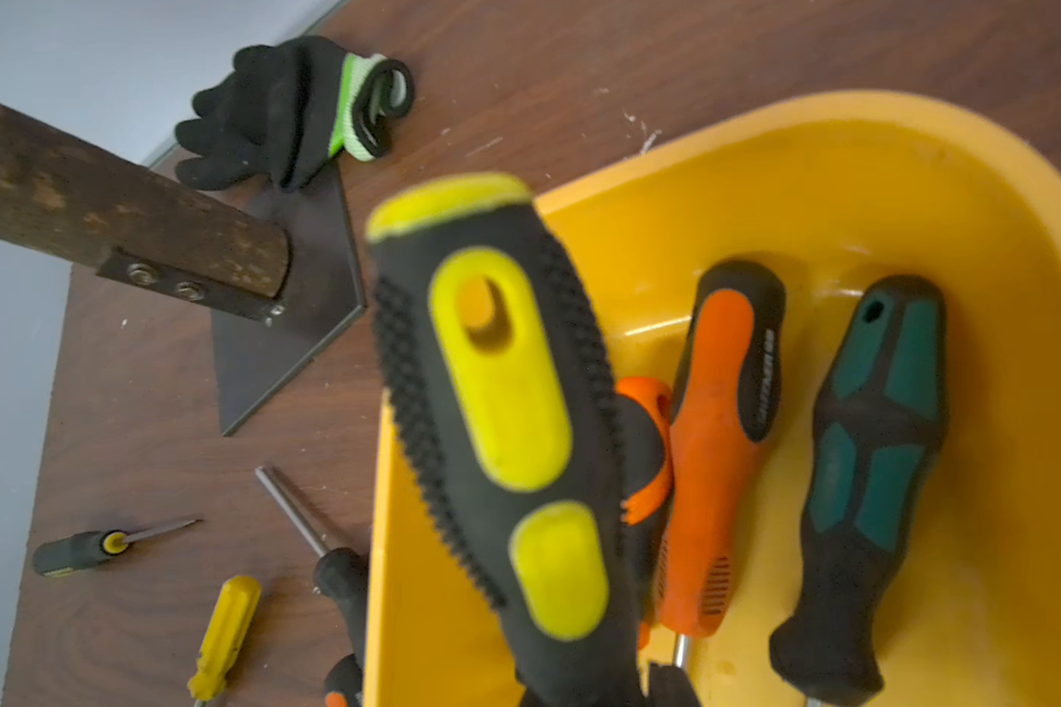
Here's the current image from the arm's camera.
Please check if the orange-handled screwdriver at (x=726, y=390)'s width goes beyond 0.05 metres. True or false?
False.
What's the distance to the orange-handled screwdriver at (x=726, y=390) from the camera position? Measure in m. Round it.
0.14 metres.
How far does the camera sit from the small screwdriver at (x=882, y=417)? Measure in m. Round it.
0.12 metres.
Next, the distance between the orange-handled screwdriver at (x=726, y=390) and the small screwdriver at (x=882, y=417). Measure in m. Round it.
0.04 metres.
